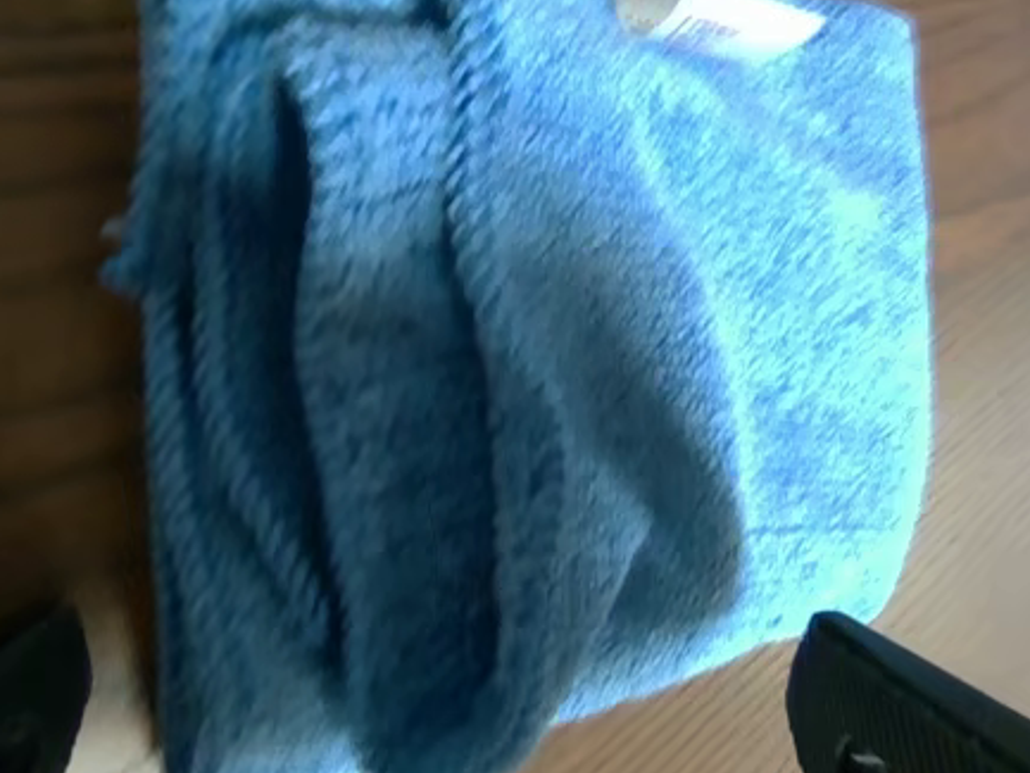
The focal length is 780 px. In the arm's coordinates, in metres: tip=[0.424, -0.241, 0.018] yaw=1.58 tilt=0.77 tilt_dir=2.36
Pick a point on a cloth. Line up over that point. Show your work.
Cloth: at (517, 265)
Going straight down, the gripper lands at: (423, 645)
Error right in the image ≈ 0.000 m
Error up in the image ≈ 0.045 m
Image right, in the arm's axes = (cos(yaw), sin(yaw)) = (cos(1.58), sin(1.58)) = (-0.009, 1.000)
Image up, in the arm's axes = (-sin(yaw), cos(yaw)) = (-1.000, -0.009)
Move = error right × image right + error up × image up = 0.000 × (-0.009, 1.000) + 0.045 × (-1.000, -0.009) = (-0.045, 0.000) m
New position = tip + move = (0.424, -0.241) + (-0.045, 0.000) = (0.379, -0.241) m
Distance to move = √((-0.045)² + 0.000²) = 0.045 m
Lined up before the move (within 0.02 m)? 0.045 ≥ 0.02, so no
